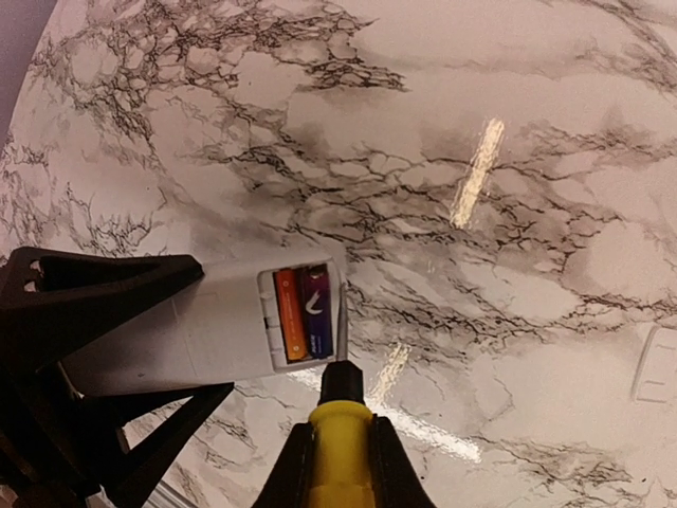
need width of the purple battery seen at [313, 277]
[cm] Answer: Best guess: 1.1 centimetres.
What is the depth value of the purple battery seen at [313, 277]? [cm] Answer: Roughly 14.3 centimetres.
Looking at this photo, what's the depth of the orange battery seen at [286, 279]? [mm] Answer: It's roughly 143 millimetres from the lens.
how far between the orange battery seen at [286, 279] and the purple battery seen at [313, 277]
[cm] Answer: roughly 1.1 centimetres
